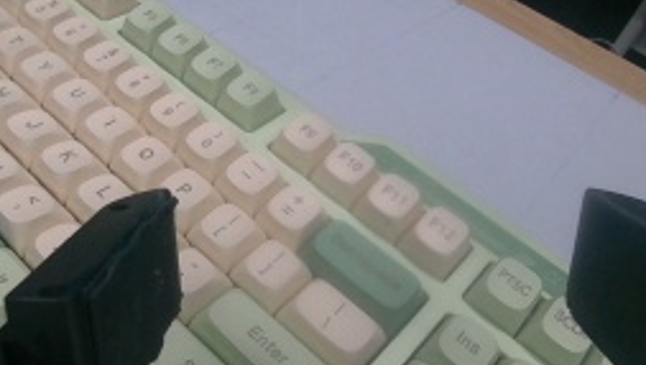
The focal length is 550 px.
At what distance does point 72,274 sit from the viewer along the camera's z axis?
0.223ft

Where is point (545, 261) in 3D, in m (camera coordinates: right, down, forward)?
(0.074, 0.026, 0.181)

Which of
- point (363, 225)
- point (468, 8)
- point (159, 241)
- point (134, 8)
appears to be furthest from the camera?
point (468, 8)

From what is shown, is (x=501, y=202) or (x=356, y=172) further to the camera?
(x=501, y=202)

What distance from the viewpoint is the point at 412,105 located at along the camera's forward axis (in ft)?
0.93

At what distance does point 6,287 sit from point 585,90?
32.0 centimetres

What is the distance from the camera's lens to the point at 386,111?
27.6 cm

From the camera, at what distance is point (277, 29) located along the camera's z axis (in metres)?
0.31

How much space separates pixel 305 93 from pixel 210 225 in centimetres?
12.6

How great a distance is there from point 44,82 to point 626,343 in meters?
0.19

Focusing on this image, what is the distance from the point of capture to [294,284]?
155 millimetres

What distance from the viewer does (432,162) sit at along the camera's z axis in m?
0.26

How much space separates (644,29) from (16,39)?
5.193 ft

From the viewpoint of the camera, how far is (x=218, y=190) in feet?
0.57

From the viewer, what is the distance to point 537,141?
0.29 meters

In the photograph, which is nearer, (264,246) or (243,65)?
(264,246)

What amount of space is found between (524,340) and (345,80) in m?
0.17

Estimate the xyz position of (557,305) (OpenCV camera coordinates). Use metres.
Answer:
(0.068, 0.036, 0.158)

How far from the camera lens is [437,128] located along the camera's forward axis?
27.5cm

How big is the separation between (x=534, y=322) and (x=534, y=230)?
0.09 metres

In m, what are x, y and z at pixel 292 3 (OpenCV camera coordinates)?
(-0.018, -0.105, 0.330)

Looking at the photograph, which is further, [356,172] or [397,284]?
[356,172]

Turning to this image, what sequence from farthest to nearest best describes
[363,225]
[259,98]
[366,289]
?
[259,98], [363,225], [366,289]
